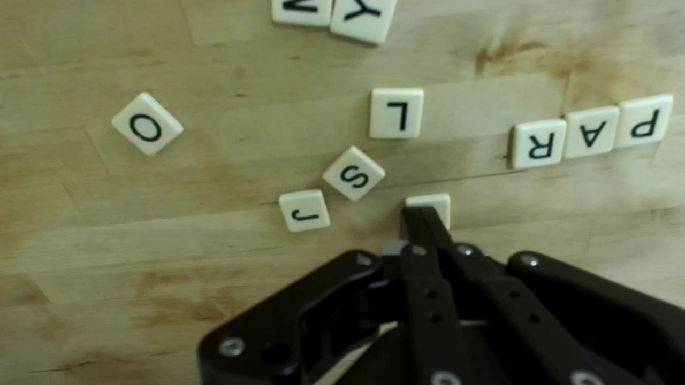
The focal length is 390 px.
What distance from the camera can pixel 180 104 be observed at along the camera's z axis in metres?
0.145

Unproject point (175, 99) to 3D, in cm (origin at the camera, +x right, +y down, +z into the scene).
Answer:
(-6.2, -3.5, 14.4)

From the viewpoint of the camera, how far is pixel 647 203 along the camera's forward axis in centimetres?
17.5

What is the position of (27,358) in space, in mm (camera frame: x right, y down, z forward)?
(-185, 96, 229)

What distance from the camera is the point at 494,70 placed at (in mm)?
140

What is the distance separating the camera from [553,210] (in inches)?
6.93

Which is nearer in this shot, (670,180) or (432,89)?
(432,89)

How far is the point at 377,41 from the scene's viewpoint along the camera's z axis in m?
0.130

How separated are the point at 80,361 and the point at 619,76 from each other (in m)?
0.306

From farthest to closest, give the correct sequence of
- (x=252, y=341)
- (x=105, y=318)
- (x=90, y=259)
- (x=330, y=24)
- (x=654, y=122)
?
(x=105, y=318), (x=90, y=259), (x=654, y=122), (x=330, y=24), (x=252, y=341)

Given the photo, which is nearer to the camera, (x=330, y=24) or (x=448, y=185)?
(x=330, y=24)

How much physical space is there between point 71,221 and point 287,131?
0.107 m

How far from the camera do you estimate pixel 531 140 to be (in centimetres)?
15.3

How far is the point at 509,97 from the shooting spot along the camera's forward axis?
14.6cm

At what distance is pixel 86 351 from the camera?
0.745 feet

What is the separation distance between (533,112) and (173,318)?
0.202m

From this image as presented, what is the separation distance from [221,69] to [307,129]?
3.7 centimetres

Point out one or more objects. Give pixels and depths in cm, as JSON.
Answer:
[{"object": "tile", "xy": [442, 206], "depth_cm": 17.2}]
